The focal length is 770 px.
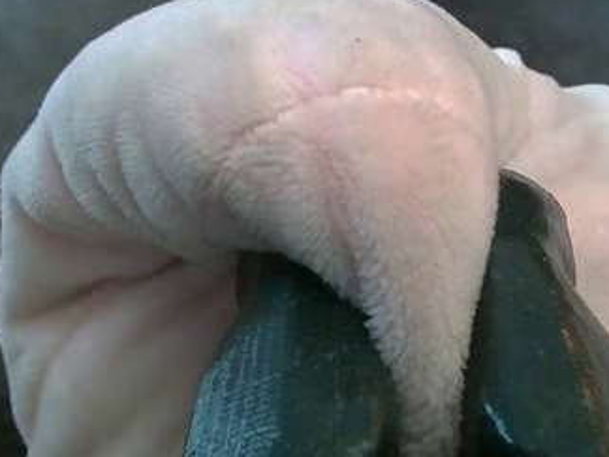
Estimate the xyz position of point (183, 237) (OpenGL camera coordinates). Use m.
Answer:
(-0.013, -0.001, -0.083)

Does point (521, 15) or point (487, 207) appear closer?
point (487, 207)

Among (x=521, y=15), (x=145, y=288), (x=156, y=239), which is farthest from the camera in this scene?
(x=521, y=15)

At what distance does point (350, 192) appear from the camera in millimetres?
60

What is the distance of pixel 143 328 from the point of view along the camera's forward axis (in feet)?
0.362

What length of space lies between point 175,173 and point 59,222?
1.43 inches

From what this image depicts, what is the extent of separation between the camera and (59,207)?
0.098m

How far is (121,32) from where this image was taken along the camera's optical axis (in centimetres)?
8.1

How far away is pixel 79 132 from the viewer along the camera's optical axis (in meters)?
0.085

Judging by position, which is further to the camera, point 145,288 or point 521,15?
point 521,15

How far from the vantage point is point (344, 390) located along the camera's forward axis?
5.7 centimetres

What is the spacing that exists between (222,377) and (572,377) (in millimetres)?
27

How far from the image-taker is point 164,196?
0.076 m

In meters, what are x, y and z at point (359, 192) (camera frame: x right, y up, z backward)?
(0.004, 0.003, -0.059)

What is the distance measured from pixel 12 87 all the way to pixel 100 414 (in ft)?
0.802

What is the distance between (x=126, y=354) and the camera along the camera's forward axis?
0.366 feet

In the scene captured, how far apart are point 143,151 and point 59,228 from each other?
34 mm

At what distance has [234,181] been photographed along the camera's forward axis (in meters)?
0.065

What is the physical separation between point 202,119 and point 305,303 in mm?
19

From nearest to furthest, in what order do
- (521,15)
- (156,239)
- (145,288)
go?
(156,239) < (145,288) < (521,15)

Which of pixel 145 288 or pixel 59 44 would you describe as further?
pixel 59 44

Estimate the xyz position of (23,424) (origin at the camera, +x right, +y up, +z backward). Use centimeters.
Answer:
(-4.2, -2.9, -11.9)
